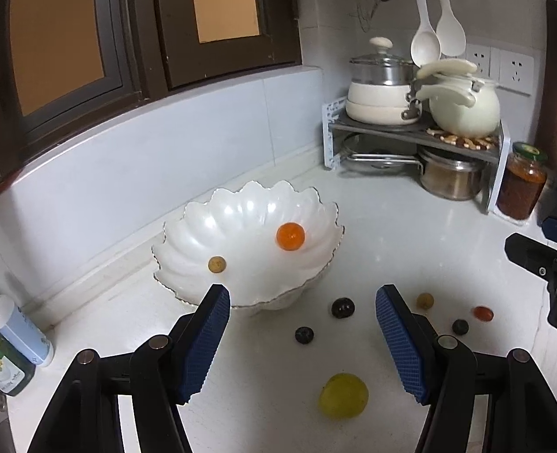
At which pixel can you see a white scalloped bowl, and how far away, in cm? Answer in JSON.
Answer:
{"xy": [200, 228], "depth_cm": 46.7}

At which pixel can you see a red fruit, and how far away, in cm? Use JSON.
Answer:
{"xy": [483, 313], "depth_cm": 26.4}

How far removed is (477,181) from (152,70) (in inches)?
26.79

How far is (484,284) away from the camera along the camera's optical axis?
309mm

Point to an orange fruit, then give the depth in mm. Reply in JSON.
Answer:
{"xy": [290, 235], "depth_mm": 414}

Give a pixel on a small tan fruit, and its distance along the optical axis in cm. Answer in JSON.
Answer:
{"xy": [216, 264], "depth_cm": 39.9}

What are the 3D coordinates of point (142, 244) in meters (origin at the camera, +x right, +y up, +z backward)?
(-0.247, -0.034, -0.447)

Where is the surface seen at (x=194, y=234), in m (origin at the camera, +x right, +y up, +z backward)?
(-0.147, -0.014, -0.458)

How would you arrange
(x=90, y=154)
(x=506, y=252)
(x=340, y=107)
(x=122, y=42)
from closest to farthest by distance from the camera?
(x=506, y=252), (x=90, y=154), (x=122, y=42), (x=340, y=107)

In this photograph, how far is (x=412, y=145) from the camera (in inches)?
23.60

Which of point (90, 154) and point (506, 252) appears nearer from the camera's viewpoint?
point (506, 252)

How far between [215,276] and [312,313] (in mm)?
158

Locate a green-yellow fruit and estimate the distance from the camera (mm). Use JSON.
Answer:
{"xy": [344, 396], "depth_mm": 206}

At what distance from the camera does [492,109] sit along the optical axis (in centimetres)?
36.1

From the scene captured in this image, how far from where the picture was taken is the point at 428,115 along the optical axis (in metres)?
0.513

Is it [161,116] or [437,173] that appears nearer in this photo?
[161,116]

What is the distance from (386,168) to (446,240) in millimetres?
292

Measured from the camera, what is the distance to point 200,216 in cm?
47.1

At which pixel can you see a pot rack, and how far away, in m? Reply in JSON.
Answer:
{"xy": [416, 131], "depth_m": 0.474}

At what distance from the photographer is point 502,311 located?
0.264 m

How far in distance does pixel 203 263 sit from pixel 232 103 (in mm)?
297

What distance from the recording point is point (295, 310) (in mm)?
346

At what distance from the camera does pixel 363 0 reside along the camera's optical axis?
440 millimetres
